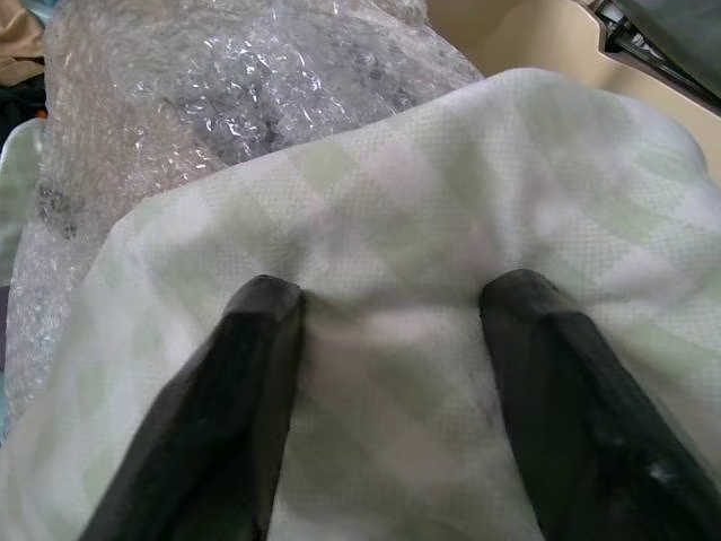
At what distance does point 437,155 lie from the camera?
8.9cm

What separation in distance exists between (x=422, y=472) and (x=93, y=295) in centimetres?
9.3

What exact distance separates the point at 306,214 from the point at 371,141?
0.064ft

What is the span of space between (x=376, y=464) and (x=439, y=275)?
39 mm

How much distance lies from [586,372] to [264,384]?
0.045m

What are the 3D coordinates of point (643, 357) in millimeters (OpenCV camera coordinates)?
(56, 17, 89)

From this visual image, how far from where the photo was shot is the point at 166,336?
0.103 m

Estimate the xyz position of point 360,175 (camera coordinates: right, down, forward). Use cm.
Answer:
(0.0, -1.9, 9.0)

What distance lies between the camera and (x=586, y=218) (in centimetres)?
9.6

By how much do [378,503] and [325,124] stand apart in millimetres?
91

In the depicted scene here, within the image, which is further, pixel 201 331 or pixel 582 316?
pixel 201 331

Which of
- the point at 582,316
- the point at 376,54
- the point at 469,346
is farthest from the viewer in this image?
the point at 376,54

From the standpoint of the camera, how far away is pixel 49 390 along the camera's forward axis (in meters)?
0.115

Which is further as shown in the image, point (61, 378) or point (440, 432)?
point (61, 378)

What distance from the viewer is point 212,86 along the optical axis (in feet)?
0.429

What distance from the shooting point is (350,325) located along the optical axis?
95mm

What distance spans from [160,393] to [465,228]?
63mm

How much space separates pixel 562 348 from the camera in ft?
0.219

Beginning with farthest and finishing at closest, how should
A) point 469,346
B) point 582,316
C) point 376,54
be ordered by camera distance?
point 376,54 → point 469,346 → point 582,316

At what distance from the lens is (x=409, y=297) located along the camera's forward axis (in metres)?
0.094

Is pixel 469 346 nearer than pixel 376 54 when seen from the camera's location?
Yes

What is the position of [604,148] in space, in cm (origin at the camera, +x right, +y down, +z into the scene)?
(5.4, -2.7, 10.0)

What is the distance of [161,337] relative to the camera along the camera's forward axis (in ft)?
0.339
